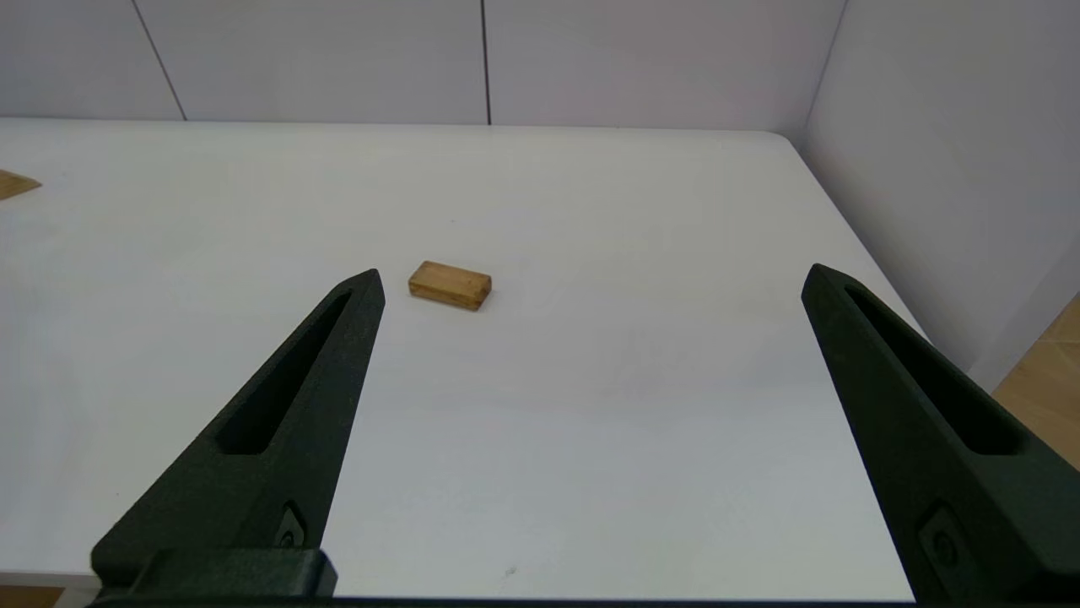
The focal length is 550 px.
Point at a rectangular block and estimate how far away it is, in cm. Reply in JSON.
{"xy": [450, 285], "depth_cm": 39.8}
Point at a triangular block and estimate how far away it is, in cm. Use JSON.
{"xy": [14, 182], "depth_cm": 55.3}
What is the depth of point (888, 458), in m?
0.090
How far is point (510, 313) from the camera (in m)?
0.400
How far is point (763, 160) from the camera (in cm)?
60.3
